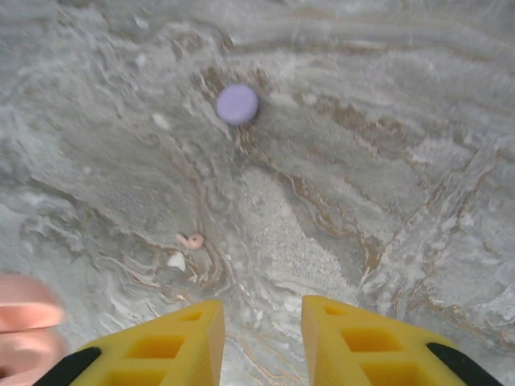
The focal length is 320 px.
**Determine the vector, in m, from the camera's origin to the small pink curl, with components along x right, y down, z forward.**
(-0.068, 0.049, 0.329)

**Give the purple disc's coordinates in the camera frame, in m, with axes x right, y down, z forward.**
(-0.024, -0.101, 0.360)

